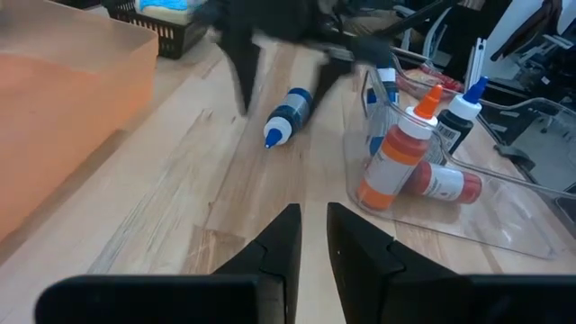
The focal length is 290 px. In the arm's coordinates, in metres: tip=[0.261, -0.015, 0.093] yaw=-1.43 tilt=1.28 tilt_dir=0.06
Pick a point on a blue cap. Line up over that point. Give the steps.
Blue cap: at (274, 138)
Where the gripper would land: below the image
Offset right in the image ≈ -0.007 m
Offset up in the image ≈ 0.186 m
Image right, in the arm's axes = (cos(yaw), sin(yaw)) = (cos(-1.43), sin(-1.43)) = (0.140, -0.990)
Image up, in the arm's axes = (-sin(yaw), cos(yaw)) = (0.990, 0.140)
Move = offset right * image right + offset up * image up = -0.007 * (0.140, -0.990) + 0.186 * (0.990, 0.140) = (0.183, 0.033) m
New position = tip + move = (0.261, -0.015) + (0.183, 0.033) = (0.444, 0.018) m
Distance to move = sqrt(0.183^2 + 0.033^2) = 0.186 m
Lined up before the move (within 0.02 m)? 0.186 >= 0.02, so no
